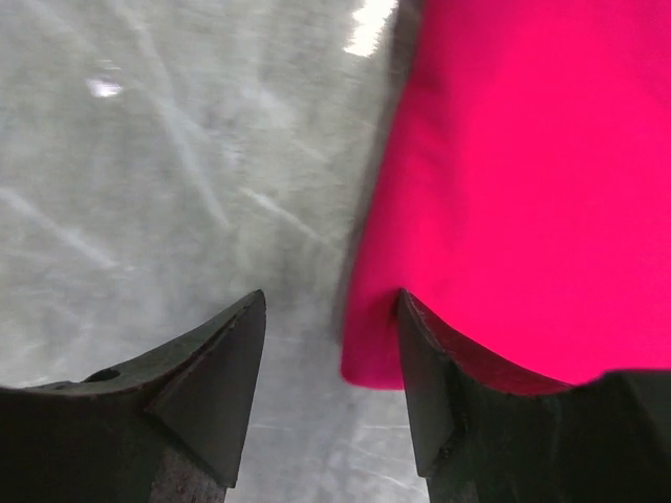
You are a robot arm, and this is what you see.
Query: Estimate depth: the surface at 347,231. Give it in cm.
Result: 15
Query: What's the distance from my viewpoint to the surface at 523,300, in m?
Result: 0.17
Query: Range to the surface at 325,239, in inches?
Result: 6
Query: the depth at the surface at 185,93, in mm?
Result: 124
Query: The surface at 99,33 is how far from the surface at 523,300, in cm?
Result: 17
